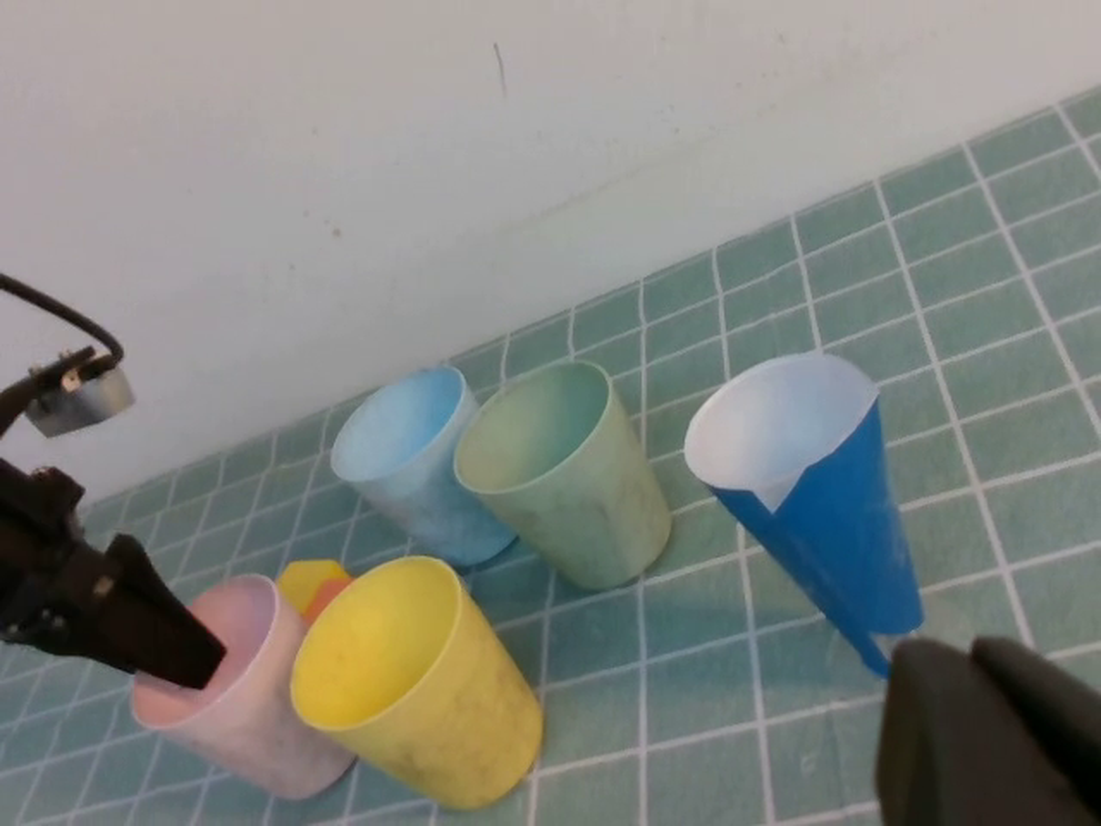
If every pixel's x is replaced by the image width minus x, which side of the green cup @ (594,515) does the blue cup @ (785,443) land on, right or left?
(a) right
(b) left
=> b
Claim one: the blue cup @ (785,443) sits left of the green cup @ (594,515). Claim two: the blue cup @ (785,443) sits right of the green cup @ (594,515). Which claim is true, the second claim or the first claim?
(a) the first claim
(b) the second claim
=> b
